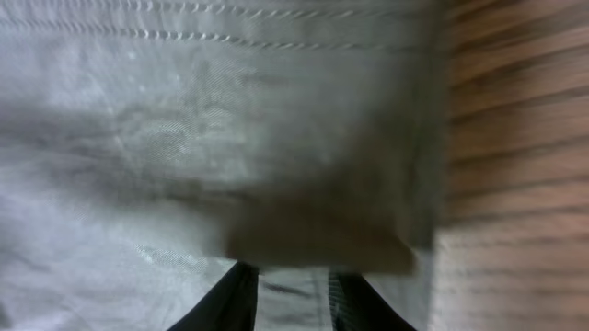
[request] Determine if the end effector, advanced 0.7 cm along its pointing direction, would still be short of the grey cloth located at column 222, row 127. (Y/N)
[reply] Y.
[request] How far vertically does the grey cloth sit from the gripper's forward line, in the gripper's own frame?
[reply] 4.3 cm up.
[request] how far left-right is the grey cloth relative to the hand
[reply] 2.2 cm left.
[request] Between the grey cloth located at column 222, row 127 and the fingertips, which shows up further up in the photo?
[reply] The grey cloth located at column 222, row 127.
